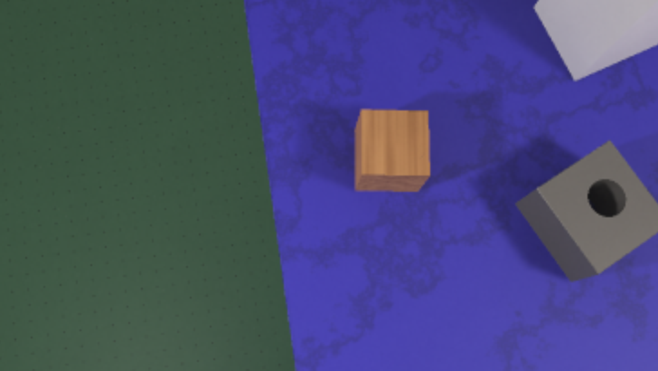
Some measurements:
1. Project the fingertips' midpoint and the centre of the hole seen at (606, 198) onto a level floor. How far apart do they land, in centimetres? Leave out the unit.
21
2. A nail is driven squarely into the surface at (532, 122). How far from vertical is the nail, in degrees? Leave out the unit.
0
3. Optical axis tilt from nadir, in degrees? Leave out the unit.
15
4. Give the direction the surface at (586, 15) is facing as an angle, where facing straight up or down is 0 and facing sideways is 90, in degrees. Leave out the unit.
90
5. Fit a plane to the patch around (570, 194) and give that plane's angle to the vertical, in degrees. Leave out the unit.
90
